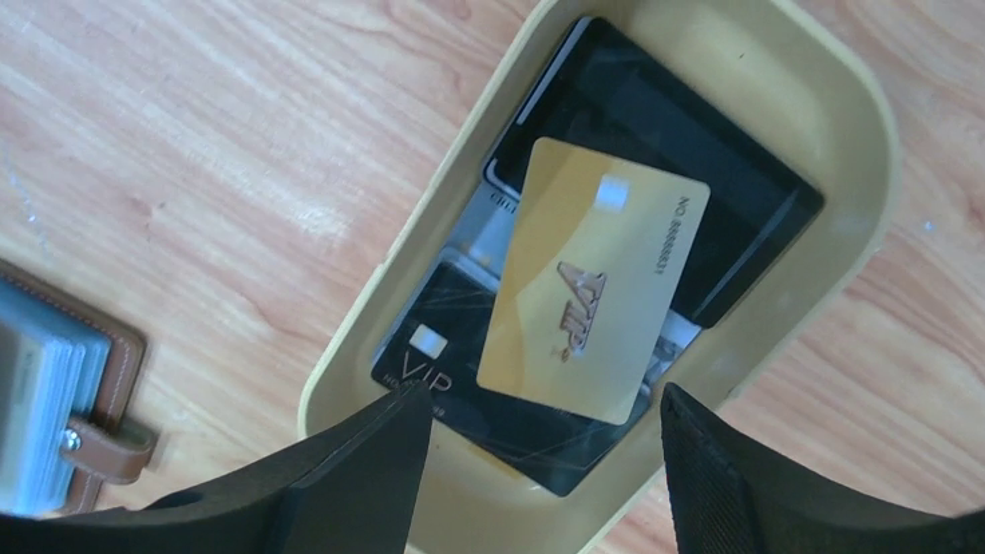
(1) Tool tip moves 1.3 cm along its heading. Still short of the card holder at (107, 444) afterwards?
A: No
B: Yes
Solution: B: Yes
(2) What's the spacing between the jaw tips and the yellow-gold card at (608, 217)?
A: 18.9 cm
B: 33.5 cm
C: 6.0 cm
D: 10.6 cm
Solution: C: 6.0 cm
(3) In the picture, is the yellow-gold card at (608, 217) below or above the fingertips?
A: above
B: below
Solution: A: above
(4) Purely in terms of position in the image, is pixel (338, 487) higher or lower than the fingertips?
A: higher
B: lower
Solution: B: lower
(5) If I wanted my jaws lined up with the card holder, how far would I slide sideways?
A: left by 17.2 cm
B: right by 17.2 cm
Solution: A: left by 17.2 cm
